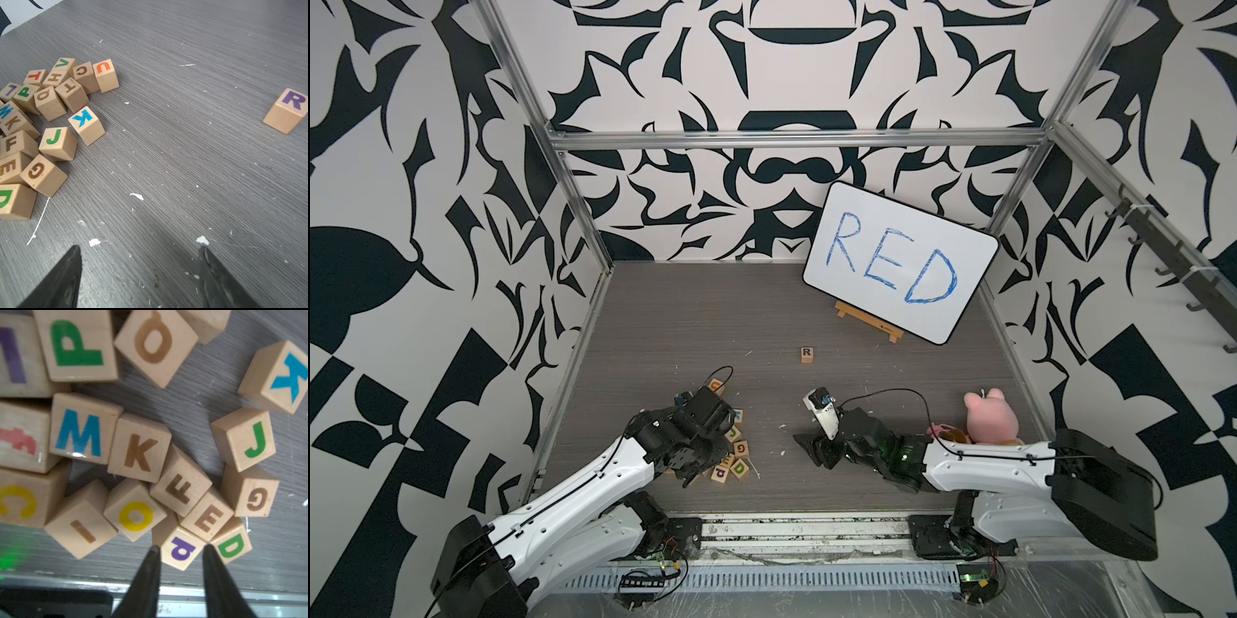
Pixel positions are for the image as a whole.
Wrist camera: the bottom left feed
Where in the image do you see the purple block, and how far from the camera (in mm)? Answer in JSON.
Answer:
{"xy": [181, 554], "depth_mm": 122}

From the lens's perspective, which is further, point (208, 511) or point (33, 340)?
point (208, 511)

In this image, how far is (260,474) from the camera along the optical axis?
0.114 metres

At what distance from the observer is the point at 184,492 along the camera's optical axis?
0.345 ft

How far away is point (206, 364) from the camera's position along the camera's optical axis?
0.361 ft

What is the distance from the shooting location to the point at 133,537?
4.56 inches

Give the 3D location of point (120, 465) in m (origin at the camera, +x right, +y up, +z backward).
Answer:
(-0.018, -0.001, -0.098)

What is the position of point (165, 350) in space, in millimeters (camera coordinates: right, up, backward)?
(6, 51, -81)

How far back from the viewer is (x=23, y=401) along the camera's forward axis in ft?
0.300

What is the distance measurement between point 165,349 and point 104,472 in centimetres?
8.5

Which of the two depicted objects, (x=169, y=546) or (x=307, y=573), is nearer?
(x=169, y=546)

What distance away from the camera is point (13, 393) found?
84mm

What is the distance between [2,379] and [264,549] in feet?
0.769

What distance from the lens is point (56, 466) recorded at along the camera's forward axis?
0.112 meters

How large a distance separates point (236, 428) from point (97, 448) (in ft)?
0.259

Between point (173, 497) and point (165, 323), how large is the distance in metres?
0.085

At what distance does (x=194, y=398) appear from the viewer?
0.382 ft
